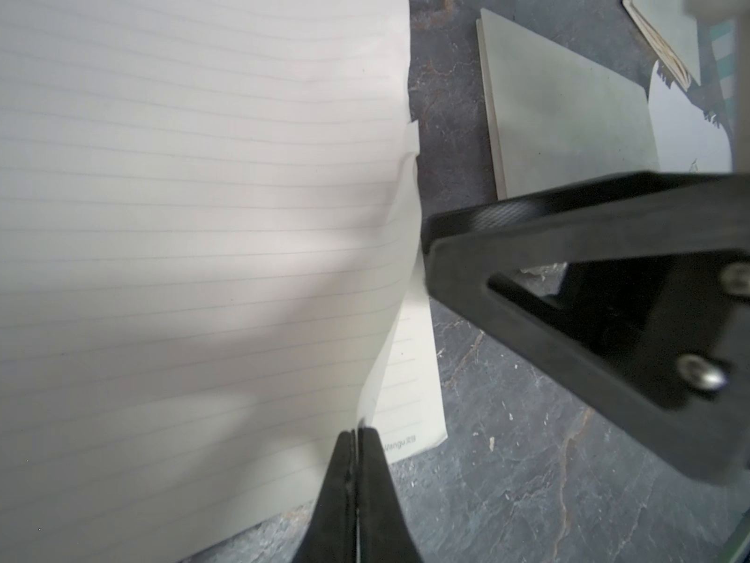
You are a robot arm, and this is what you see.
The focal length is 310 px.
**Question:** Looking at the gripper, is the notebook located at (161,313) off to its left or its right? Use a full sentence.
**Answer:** In this image, the notebook located at (161,313) sits on the gripper's left.

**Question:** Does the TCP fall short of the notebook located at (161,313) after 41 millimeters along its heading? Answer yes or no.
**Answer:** no

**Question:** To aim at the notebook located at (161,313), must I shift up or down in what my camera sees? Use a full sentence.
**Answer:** As shown by the wrist cam, the gripper reaches the notebook located at (161,313) in aim by moving up.

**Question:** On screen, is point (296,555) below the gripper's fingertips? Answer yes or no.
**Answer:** Yes.

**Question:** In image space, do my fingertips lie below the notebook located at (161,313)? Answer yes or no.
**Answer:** Yes.

